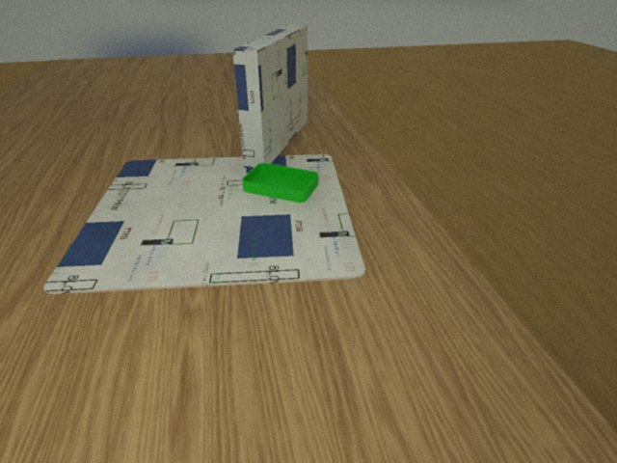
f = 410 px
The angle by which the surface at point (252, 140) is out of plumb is 0 degrees.
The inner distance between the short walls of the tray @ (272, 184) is 9 centimeters.
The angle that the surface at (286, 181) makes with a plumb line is 89 degrees.
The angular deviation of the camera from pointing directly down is 55 degrees.
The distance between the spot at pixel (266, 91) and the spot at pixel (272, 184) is 13 centimeters.
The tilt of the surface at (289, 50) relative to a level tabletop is 90 degrees.
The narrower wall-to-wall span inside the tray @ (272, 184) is 6 centimeters.
